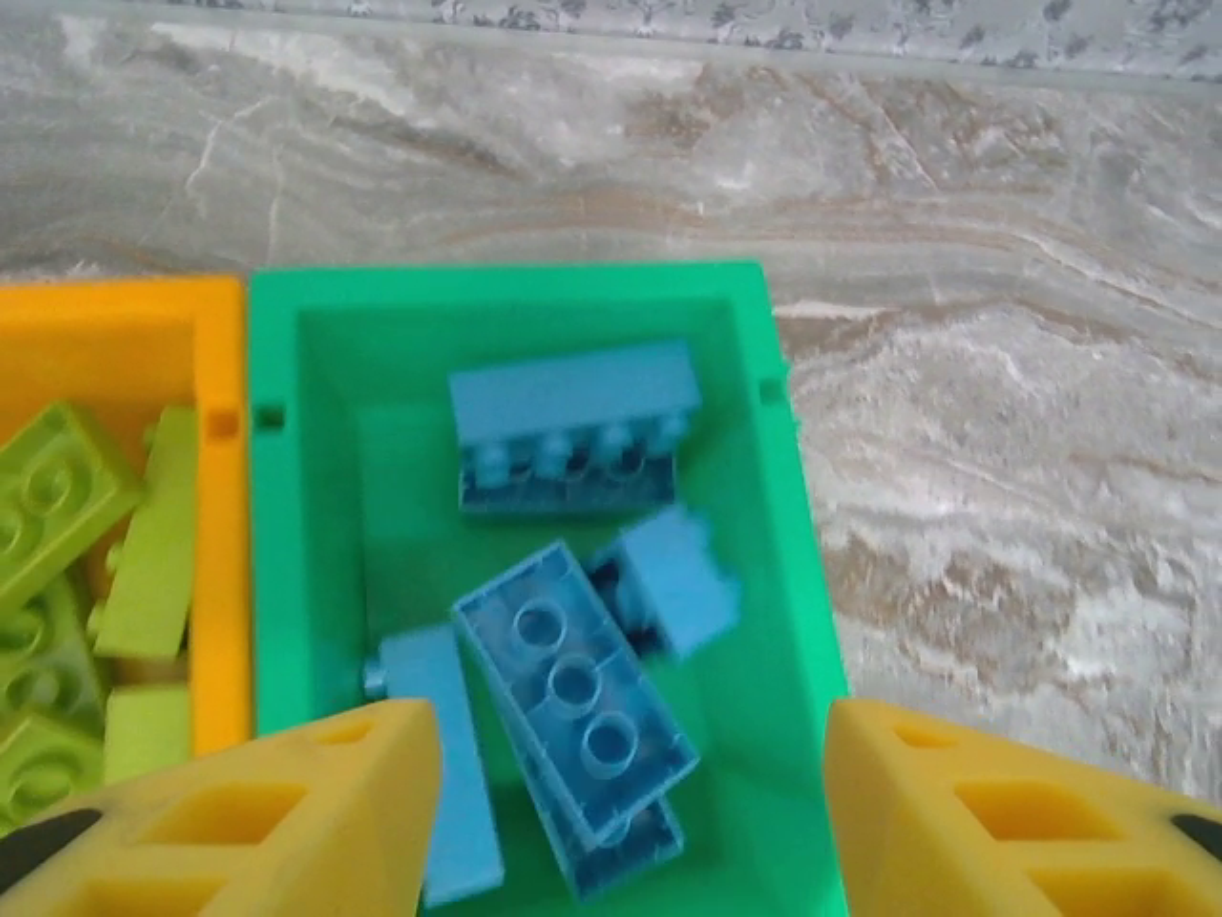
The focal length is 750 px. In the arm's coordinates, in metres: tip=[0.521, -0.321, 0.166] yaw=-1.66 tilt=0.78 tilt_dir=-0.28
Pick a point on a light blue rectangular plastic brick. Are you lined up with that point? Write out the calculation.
Light blue rectangular plastic brick: at (646, 841)
Going straight down, the gripper lands at: (561, 722)
Gap right in the image ≈ 0.026 m
Gap up in the image ≈ -0.031 m
Image right, in the arm's axes = (cos(yaw), sin(yaw)) = (cos(-1.66), sin(-1.66)) = (-0.089, -0.996)
Image up, in the arm's axes = (-sin(yaw), cos(yaw)) = (0.996, -0.089)
Move = gap right × image right + gap up × image up = 0.026 × (-0.089, -0.996) + (-0.031) × (0.996, -0.089) = (-0.033, -0.023) m
Target = tip + move = (0.521, -0.321) + (-0.033, -0.023) = (0.488, -0.344) m
Length of the move = √((-0.033)² + (-0.023)²) = 0.040 m
Lined up (within 0.02 m)? 0.040 ≥ 0.02, so no
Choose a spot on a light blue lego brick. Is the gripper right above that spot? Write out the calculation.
Light blue lego brick: at (608, 746)
Going straight down, the gripper lands at: (561, 722)
Gap right in the image ≈ 0.011 m
Gap up in the image ≈ -0.005 m
Image right, in the arm's axes = (cos(yaw), sin(yaw)) = (cos(-1.66), sin(-1.66)) = (-0.089, -0.996)
Image up, in the arm's axes = (-sin(yaw), cos(yaw)) = (0.996, -0.089)
Move = gap right × image right + gap up × image up = 0.011 × (-0.089, -0.996) + (-0.005) × (0.996, -0.089) = (-0.006, -0.011) m
Target = tip + move = (0.521, -0.321) + (-0.006, -0.011) = (0.515, -0.332) m
Length of the move = √((-0.006)² + (-0.011)²) = 0.013 m
Lined up (within 0.02 m)? 0.013 < 0.02, so yes
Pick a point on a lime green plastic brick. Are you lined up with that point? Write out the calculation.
Lime green plastic brick: at (142, 616)
Going straight down, the gripper lands at: (561, 722)
Gap right in the image ≈ -0.103 m
Gap up in the image ≈ 0.025 m
Image right, in the arm's axes = (cos(yaw), sin(yaw)) = (cos(-1.66), sin(-1.66)) = (-0.089, -0.996)
Image up, in the arm's axes = (-sin(yaw), cos(yaw)) = (0.996, -0.089)
Move = gap right × image right + gap up × image up = -0.103 × (-0.089, -0.996) + 0.025 × (0.996, -0.089) = (0.034, 0.100) m
Target = tip + move = (0.521, -0.321) + (0.034, 0.100) = (0.555, -0.221) m
Length of the move = √(0.034² + 0.100²) = 0.106 m
Lined up (within 0.02 m)? 0.106 ≥ 0.02, so no
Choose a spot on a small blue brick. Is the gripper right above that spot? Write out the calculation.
Small blue brick: at (659, 581)
Going straight down, the gripper lands at: (561, 722)
Gap right in the image ≈ 0.020 m
Gap up in the image ≈ 0.031 m
Image right, in the arm's axes = (cos(yaw), sin(yaw)) = (cos(-1.66), sin(-1.66)) = (-0.089, -0.996)
Image up, in the arm's axes = (-sin(yaw), cos(yaw)) = (0.996, -0.089)
Move = gap right × image right + gap up × image up = 0.020 × (-0.089, -0.996) + 0.031 × (0.996, -0.089) = (0.029, -0.023) m
Target = tip + move = (0.521, -0.321) + (0.029, -0.023) = (0.550, -0.344) m
Length of the move = √(0.029² + (-0.023)²) = 0.037 m
Lined up (within 0.02 m)? 0.037 ≥ 0.02, so no
